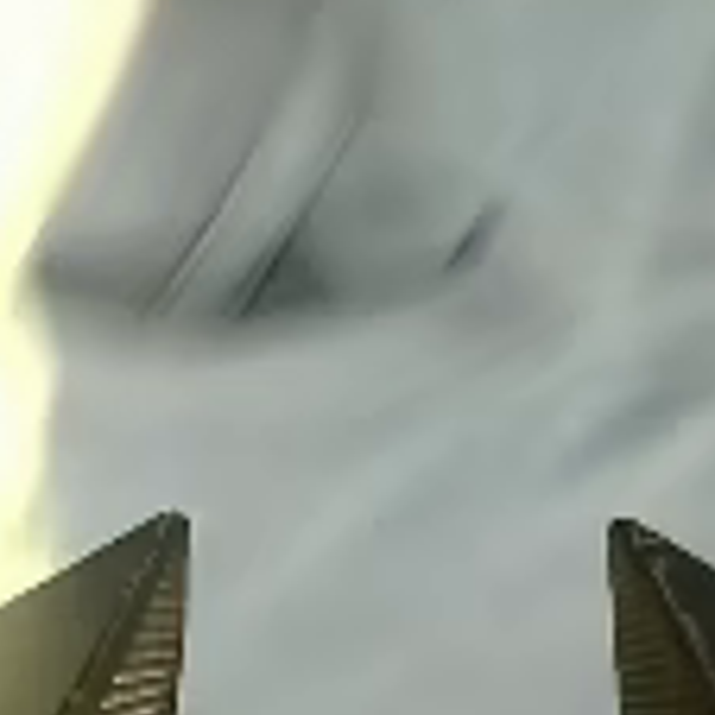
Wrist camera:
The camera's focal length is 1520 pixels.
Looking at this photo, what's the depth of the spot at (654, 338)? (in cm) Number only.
24.9
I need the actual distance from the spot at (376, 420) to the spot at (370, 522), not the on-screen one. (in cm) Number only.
2.3
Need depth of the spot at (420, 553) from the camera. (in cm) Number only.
26.9
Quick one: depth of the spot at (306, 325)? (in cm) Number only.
23.2
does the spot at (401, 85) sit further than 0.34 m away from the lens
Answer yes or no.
No.
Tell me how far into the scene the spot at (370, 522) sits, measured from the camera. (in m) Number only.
0.262
